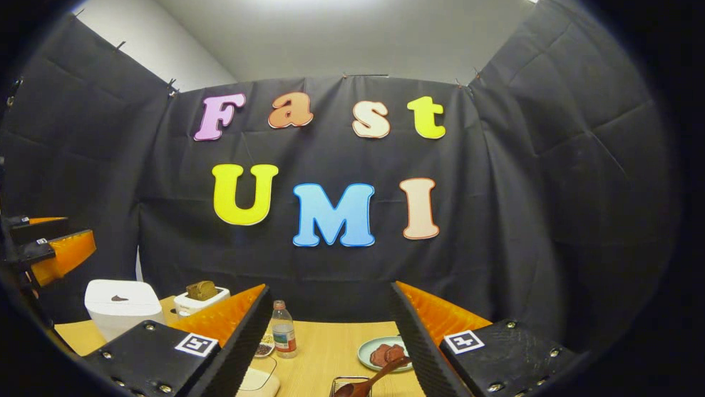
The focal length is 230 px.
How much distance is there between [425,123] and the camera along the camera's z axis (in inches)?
44.30

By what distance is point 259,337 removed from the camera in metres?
0.102

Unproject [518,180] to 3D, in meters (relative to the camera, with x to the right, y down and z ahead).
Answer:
(0.713, -0.077, 0.780)

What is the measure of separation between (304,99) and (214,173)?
644 millimetres

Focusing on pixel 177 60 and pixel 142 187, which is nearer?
pixel 142 187

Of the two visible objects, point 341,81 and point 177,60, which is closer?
point 341,81

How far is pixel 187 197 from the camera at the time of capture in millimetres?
935

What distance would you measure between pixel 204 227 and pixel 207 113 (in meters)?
0.750

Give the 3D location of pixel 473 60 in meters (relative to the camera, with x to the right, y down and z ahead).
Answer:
(1.634, -1.951, 2.100)

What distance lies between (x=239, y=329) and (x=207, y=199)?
108.3 cm

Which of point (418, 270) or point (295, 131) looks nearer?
point (418, 270)

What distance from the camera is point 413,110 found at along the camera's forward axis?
1.145 m

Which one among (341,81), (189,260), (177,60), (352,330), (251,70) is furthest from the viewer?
(251,70)

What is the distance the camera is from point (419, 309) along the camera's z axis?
0.113m

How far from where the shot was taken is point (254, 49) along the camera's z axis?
2.105 metres

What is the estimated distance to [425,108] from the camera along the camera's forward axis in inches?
45.20

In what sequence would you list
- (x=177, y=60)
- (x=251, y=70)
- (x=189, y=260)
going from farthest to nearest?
(x=251, y=70) → (x=177, y=60) → (x=189, y=260)

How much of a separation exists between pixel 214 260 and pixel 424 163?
1141mm

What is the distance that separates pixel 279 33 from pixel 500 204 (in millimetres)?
2800

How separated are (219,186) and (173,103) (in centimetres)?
86.1

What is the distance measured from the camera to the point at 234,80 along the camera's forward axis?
270.6 centimetres

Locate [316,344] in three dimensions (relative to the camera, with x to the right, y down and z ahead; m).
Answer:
(-0.101, 0.545, 0.599)

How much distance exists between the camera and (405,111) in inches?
45.12
